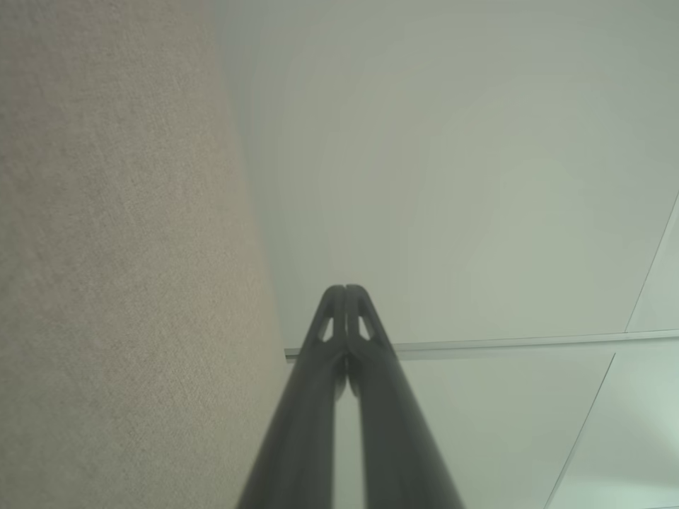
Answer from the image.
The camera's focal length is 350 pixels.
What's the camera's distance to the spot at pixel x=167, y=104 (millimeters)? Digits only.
248
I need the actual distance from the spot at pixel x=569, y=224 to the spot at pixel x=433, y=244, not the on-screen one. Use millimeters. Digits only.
238
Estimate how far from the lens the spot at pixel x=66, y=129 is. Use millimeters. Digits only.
163
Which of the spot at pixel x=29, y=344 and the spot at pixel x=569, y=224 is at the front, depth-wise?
spot at pixel x=29, y=344
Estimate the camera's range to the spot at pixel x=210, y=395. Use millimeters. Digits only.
297
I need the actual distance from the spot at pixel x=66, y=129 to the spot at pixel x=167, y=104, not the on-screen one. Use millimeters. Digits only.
98
